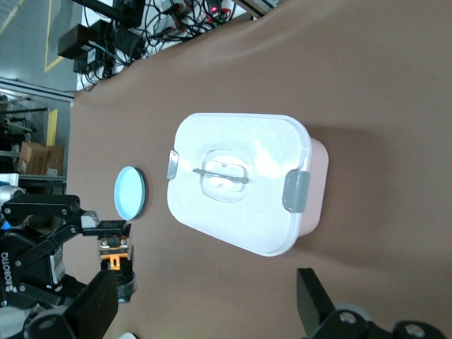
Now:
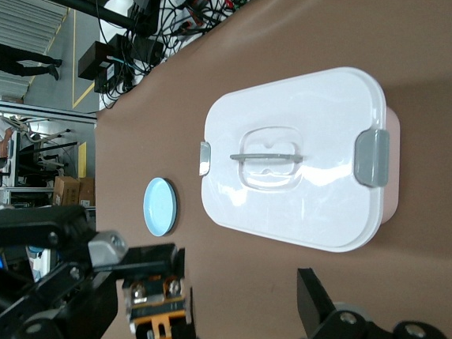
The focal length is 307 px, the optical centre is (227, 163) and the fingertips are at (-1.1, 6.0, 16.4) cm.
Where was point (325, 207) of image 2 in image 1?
[260, 222]
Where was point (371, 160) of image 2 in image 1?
[294, 192]
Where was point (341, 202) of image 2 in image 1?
[271, 220]
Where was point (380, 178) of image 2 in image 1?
[299, 207]
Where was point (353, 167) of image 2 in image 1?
[282, 195]
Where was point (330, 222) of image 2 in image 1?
[262, 234]
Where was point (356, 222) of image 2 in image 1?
[279, 237]
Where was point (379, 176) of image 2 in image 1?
[299, 205]
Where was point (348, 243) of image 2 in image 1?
[272, 251]
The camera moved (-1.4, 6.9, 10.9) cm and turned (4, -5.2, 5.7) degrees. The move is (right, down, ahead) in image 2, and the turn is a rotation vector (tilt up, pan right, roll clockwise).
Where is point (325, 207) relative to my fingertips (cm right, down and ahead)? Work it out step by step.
Match in image 1: (260, 222)
Lens distortion: small
Without the rotation = (260, 222) rotated by (-4, 5.2, -5.7) degrees = (296, 240)
Parallax in y = 240 - 207 = 33 px
Pixels from centre = 240 - 163 = 77 px
Depth = (focal length · move down - pixels from centre · move ahead) / parallax = (307 · 6.9 - 77 · 10.9) / 33 = (2118.3 - 839.3) / 33 = 1279 / 33 = 38.8 cm
Right of the camera ≈ 12.6 cm
Down from the camera ≈ 5.6 cm
From the fingertips = (right, down, depth) - fingertips = (12.6, 5.6, 38.8) - (-1.1, 6.0, 16.4) = (13.7, -0.4, 22.4) cm
If I closed now, would that point be between the fingertips? no
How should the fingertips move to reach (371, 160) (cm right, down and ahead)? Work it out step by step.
Match in image 1: (294, 192)
Lens distortion: small
Without the rotation = (294, 192) rotated by (-4, 5.2, -5.7) degrees = (328, 206)
Parallax in y = 206 - 160 = 46 px
Pixels from centre = 206 - 163 = 43 px
Depth = (focal length · move down - pixels from centre · move ahead) / parallax = (307 · 6.9 - 43 · 10.9) / 46 = (2118.3 - 468.7) / 46 = 1649.6 / 46 = 35.9 cm
Right of the camera ≈ 17.1 cm
Down from the camera ≈ -0.4 cm
From the fingertips = (right, down, depth) - fingertips = (17.1, -0.4, 35.9) - (-1.1, 6.0, 16.4) = (18.2, -6.4, 19.5) cm
If I closed now, would that point be between the fingertips? no
